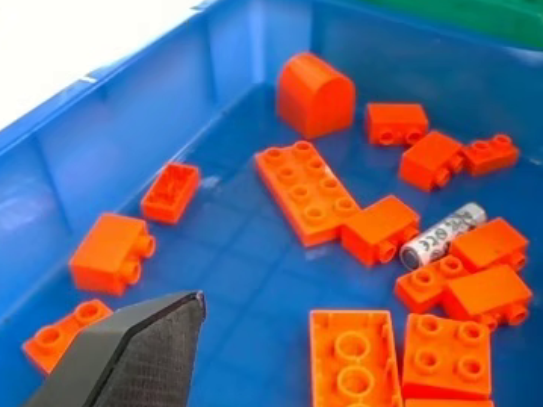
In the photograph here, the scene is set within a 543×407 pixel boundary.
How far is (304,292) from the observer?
240 mm

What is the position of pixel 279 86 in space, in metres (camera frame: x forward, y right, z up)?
(0.331, 0.005, 0.062)

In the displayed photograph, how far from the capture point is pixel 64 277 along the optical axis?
0.797 ft

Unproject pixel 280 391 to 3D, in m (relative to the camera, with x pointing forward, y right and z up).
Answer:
(0.205, 0.003, -0.066)

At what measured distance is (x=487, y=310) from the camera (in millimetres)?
217

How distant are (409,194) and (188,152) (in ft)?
0.366

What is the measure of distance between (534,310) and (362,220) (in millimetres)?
82

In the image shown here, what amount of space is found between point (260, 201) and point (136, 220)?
59 millimetres

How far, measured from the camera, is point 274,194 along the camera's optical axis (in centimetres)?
27.9

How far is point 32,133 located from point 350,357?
13.6 centimetres

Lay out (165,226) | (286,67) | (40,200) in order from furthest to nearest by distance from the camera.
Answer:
(286,67)
(165,226)
(40,200)

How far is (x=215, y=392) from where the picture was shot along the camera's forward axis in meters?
0.205

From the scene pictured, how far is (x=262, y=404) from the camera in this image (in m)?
0.201

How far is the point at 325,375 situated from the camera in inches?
7.88

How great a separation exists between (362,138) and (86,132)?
0.468 feet

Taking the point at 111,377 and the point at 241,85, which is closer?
the point at 111,377

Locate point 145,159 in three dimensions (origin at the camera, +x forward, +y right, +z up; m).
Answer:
(0.285, -0.056, 0.019)

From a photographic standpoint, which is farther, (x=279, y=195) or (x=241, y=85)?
(x=241, y=85)

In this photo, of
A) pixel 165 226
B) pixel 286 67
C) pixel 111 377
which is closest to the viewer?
pixel 111 377

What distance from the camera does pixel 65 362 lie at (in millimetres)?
73

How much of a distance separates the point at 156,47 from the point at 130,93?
26mm

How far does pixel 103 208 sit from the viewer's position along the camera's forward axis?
10.42 inches
